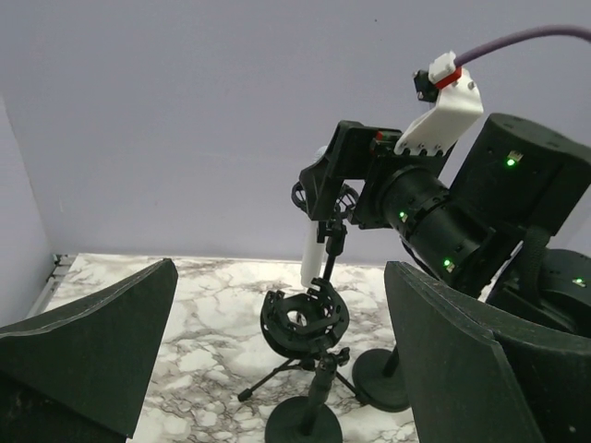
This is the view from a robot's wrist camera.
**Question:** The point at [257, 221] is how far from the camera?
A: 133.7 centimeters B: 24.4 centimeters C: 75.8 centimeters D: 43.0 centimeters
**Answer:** C

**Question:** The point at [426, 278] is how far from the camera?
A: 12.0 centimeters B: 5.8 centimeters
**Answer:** A

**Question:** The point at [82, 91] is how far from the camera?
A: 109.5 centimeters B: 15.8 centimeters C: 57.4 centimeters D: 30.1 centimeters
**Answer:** C

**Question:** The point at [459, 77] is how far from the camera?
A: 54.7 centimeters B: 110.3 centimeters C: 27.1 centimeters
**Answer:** C

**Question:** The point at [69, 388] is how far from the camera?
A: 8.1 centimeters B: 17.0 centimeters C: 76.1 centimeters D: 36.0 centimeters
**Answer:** A

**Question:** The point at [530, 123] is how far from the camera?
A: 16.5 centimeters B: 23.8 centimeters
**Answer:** B

